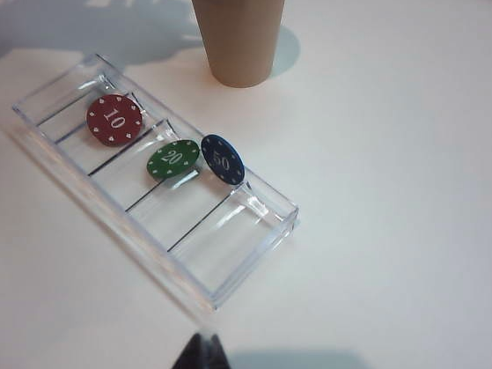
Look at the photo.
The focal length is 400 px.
Break down the path from the hand to the cup @ (238, 3) into its three gripper-frame parts. right by 0.2 cm; up by 4.3 cm; forward by 21.6 cm
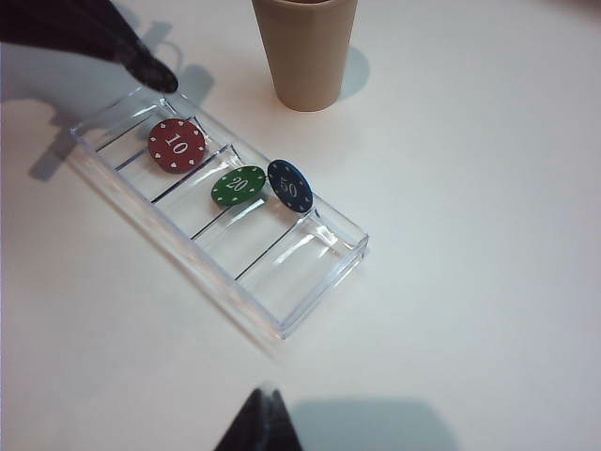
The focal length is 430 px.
Break down the path from the hand to the cup @ (305, 33) into its three gripper-frame parts. right by 0.4 cm; up by 4.3 cm; forward by 23.2 cm
